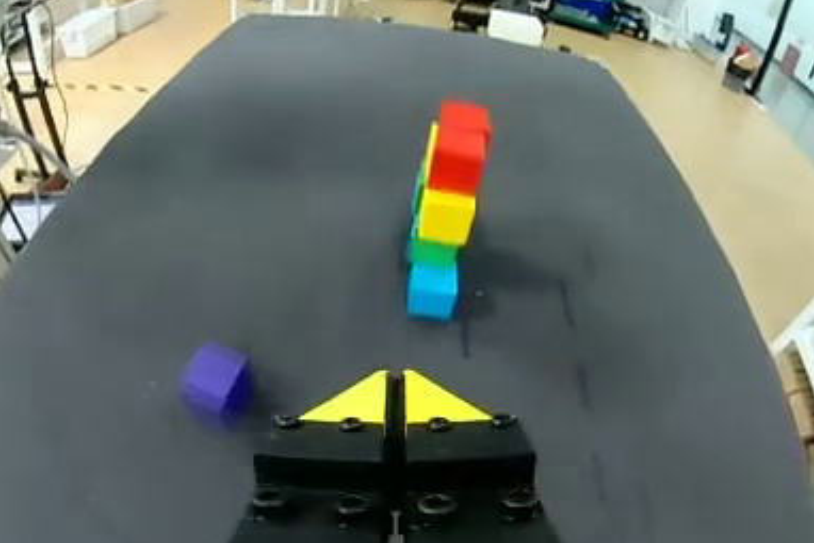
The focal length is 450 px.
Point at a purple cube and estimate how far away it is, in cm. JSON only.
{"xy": [216, 386], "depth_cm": 21.5}
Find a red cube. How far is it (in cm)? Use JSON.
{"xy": [463, 152], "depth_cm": 25.7}
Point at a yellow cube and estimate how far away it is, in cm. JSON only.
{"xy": [448, 216], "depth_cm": 27.3}
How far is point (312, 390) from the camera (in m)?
0.255
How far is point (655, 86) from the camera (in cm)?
288.8
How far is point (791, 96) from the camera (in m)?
3.038
